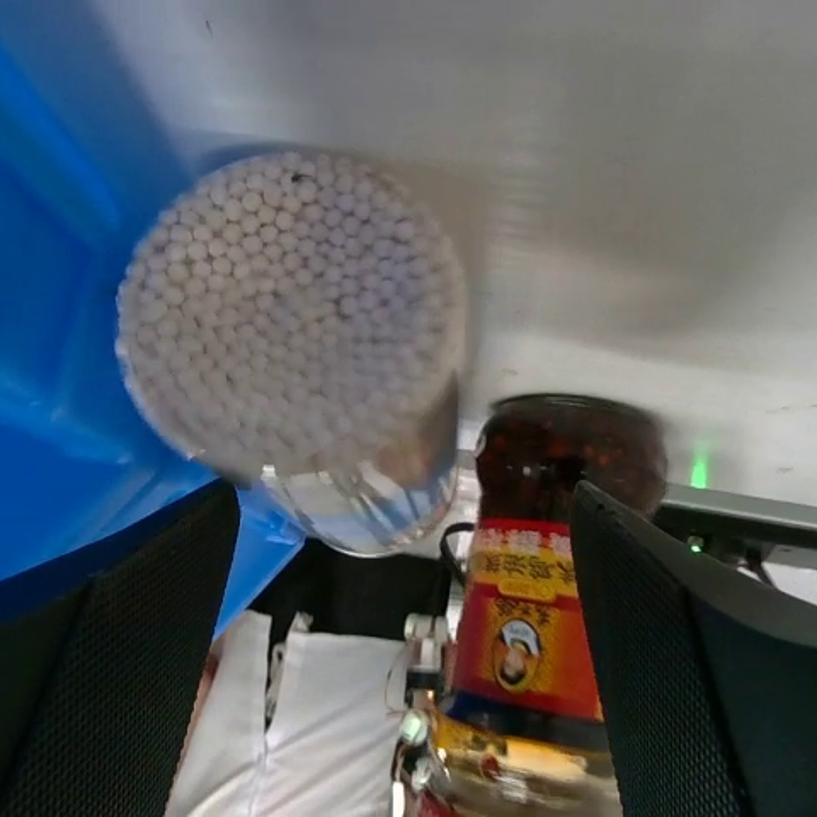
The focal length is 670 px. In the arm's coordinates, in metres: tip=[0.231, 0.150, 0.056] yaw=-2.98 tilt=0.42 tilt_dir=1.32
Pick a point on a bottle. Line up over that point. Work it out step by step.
Bottle: at (519, 739)
Where the gripper would land: (441, 302)
Offset right in the picture: about 0.041 m
Offset up in the picture: about -0.056 m
Picture right, in the arm's axes = (cos(yaw), sin(yaw)) = (cos(-2.98), sin(-2.98)) = (-0.987, -0.161)
Picture up, in the arm's axes = (-sin(yaw), cos(yaw)) = (0.161, -0.987)
Move = offset right * picture right + offset up * picture up = 0.041 * (-0.987, -0.161) + (-0.056) * (0.161, -0.987) = (-0.049, 0.049) m
Target = tip + move = (0.231, 0.150) + (-0.049, 0.049) = (0.182, 0.199) m
Distance to move = sqrt((-0.049)^2 + 0.049^2) = 0.069 m
Lined up already (within 0.02 m)? 0.069 >= 0.02, so no
